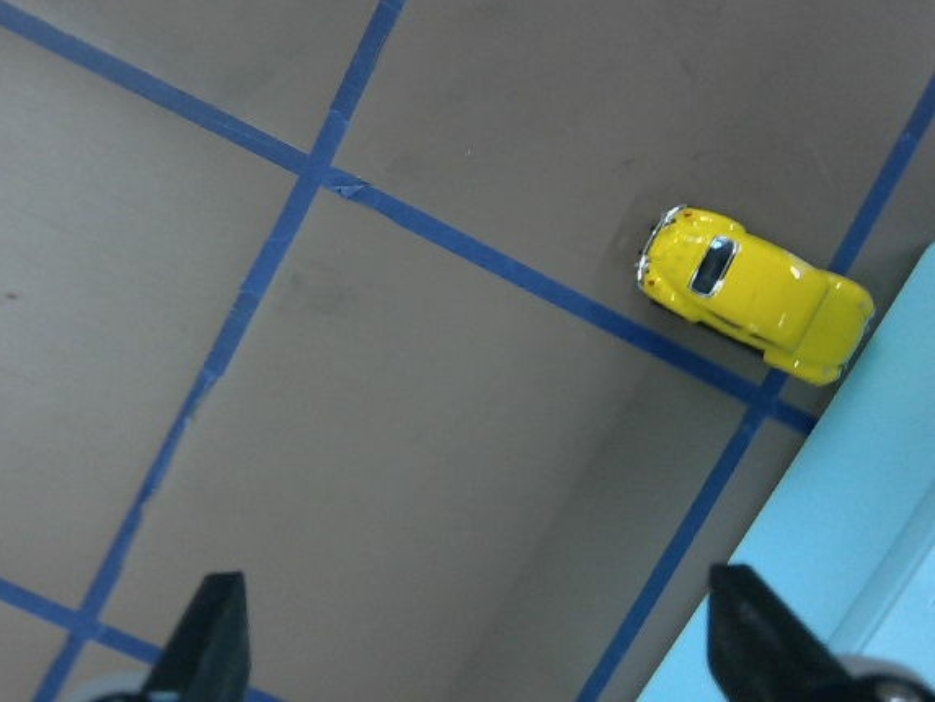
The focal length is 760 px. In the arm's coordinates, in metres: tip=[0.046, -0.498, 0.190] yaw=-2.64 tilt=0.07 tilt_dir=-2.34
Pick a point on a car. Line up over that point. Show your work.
Car: pixel (730, 281)
Where the gripper would land: (414, 397)
Gap right in the picture ≈ 0.133 m
Gap up in the picture ≈ 0.053 m
Picture right, in the arm's axes = (cos(yaw), sin(yaw)) = (cos(-2.64), sin(-2.64)) = (-0.877, -0.481)
Picture up, in the arm's axes = (-sin(yaw), cos(yaw)) = (0.481, -0.877)
Move = gap right · picture right + gap up · picture up = 0.133 · (-0.877, -0.481) + 0.053 · (0.481, -0.877) = (-0.091, -0.110) m
Goal = tip + move = (0.046, -0.498) + (-0.091, -0.110) = (-0.045, -0.608) m
Length of the move = √((-0.091)² + (-0.110)²) = 0.143 m
Lined up before the move (within 0.02 m)? 0.143 ≥ 0.02, so no
